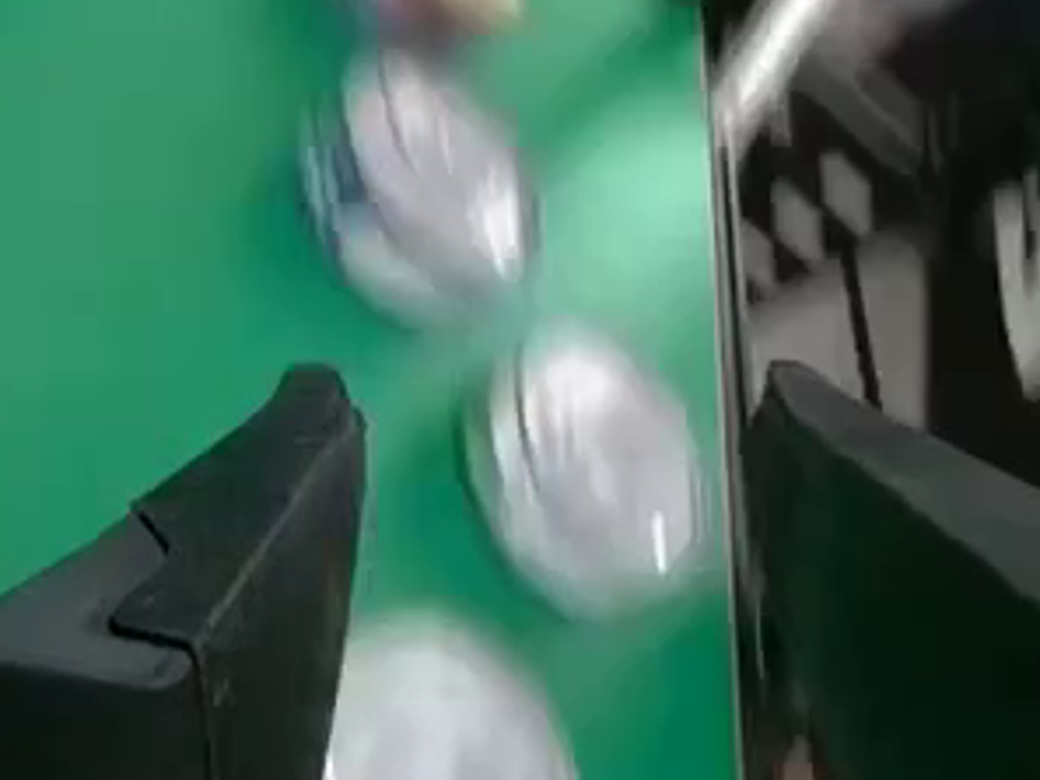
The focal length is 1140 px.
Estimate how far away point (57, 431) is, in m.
0.282
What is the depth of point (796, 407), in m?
0.093
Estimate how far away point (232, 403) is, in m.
0.321
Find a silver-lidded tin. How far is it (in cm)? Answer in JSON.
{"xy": [579, 438], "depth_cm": 36.2}
